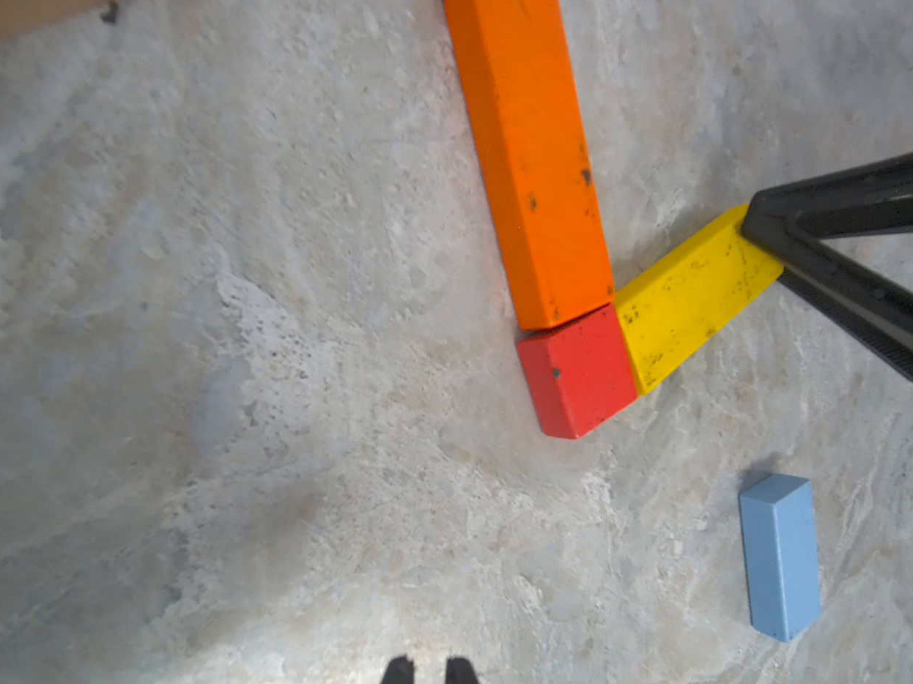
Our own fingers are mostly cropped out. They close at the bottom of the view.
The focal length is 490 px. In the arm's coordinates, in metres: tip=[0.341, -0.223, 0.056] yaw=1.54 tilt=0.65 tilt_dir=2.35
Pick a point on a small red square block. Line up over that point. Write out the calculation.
Small red square block: at (576, 361)
Spot straight below the gripper: (359, 596)
Offset right in the image ≈ 0.060 m
Offset up in the image ≈ 0.060 m
Image right, in the arm's axes = (cos(yaw), sin(yaw)) = (cos(1.54), sin(1.54)) = (0.031, 1.000)
Image up, in the arm's axes = (-sin(yaw), cos(yaw)) = (-1.000, 0.031)
Move = offset right × image right + offset up × image up = 0.060 × (0.031, 1.000) + 0.060 × (-1.000, 0.031) = (-0.058, 0.062) m
Target = tip + move = (0.341, -0.223) + (-0.058, 0.062) = (0.283, -0.161) m
Distance to move = √((-0.058)² + 0.062²) = 0.085 m
Lined up before moving (within 0.02 m)? 0.085 ≥ 0.02, so no
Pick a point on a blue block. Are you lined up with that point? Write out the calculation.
Blue block: at (776, 504)
Spot straight below the gripper: (359, 596)
Offset right in the image ≈ 0.173 m
Offset up in the image ≈ 0.008 m
Image right, in the arm's axes = (cos(yaw), sin(yaw)) = (cos(1.54), sin(1.54)) = (0.031, 1.000)
Image up, in the arm's axes = (-sin(yaw), cos(yaw)) = (-1.000, 0.031)
Move = offset right × image right + offset up × image up = 0.173 × (0.031, 1.000) + 0.008 × (-1.000, 0.031) = (-0.003, 0.173) m
Target = tip + move = (0.341, -0.223) + (-0.003, 0.173) = (0.338, -0.050) m
Distance to move = √((-0.003)² + 0.173²) = 0.173 m
Lined up (within 0.02 m)? 0.173 ≥ 0.02, so no
